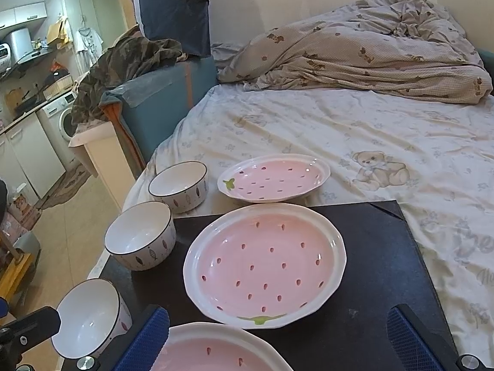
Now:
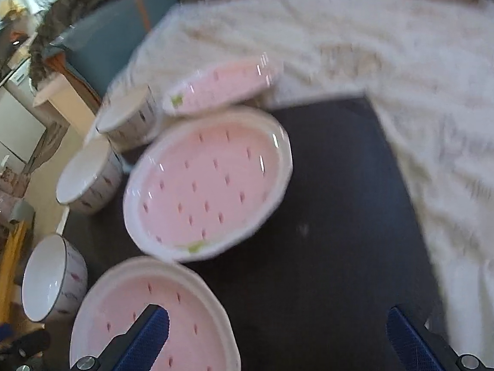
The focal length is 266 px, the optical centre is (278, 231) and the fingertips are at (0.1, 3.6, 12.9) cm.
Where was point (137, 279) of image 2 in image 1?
[197, 341]
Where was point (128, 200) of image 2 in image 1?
[187, 266]
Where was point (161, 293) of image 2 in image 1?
[221, 356]
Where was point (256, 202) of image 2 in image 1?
[312, 288]
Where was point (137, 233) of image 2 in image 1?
[198, 298]
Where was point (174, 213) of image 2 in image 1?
[233, 287]
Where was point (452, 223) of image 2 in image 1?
[468, 305]
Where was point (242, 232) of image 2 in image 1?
[301, 312]
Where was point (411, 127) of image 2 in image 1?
[434, 231]
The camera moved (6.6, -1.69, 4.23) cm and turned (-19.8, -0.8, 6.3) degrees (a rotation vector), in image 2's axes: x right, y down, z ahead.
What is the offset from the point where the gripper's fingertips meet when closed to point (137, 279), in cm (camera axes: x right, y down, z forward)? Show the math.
Same point in image 1: (197, 341)
Lens distortion: too large to triangulate
Estimated depth ≈ 23.1 cm
Right of the camera ≈ -13.7 cm
Down from the camera ≈ 4.7 cm
From the fingertips = (right, down, depth) − fingertips = (-13.7, 4.7, 23.1) − (0.1, 3.6, 12.9) = (-13.8, 1.1, 10.2) cm
Would closing now pinch that exact spot? no
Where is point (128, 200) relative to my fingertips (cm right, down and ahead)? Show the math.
Same point in image 1: (187, 266)
Lens distortion: too large to triangulate
Estimated depth ≈ 27.2 cm
Right of the camera ≈ -17.4 cm
Down from the camera ≈ -3.6 cm
From the fingertips = (right, down, depth) − fingertips = (-17.4, -3.6, 27.2) − (0.1, 3.6, 12.9) = (-17.5, -7.2, 14.3) cm
Would closing now pinch that exact spot? no
